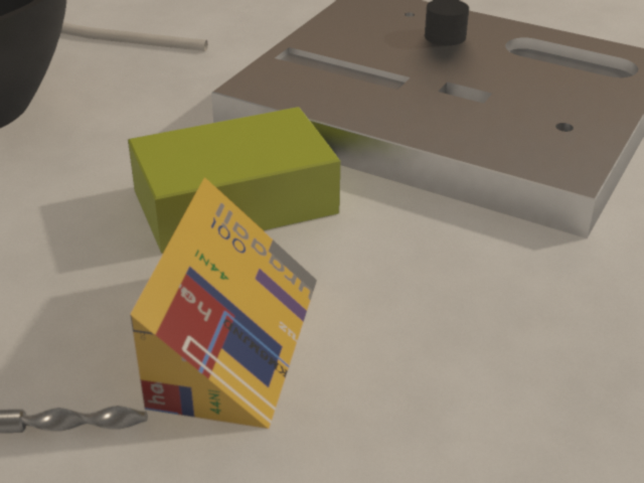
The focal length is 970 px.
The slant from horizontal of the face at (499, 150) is 0 deg.
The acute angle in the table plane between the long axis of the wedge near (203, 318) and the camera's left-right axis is 79 deg.
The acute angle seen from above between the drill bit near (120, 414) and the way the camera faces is 87 deg.
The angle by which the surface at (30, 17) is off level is 84 deg.
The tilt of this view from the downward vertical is 53 deg.
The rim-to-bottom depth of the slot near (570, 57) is 0.6 cm.
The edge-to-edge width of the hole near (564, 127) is 0.8 cm.
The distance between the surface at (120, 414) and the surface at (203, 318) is 4.0 cm.
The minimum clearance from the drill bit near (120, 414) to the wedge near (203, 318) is 0.3 cm.
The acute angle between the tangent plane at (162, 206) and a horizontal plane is 90 deg.
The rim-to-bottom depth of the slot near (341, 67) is 0.3 cm.
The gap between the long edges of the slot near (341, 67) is 1.4 cm.
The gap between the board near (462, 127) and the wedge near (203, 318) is 7.7 cm.
